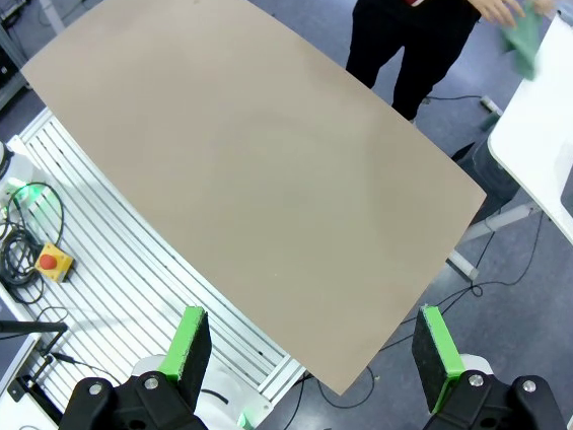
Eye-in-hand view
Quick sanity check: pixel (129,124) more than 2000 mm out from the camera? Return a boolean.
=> False
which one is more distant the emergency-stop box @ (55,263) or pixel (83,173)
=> Pixel (83,173).
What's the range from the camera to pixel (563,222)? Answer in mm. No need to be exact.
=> 854 mm.
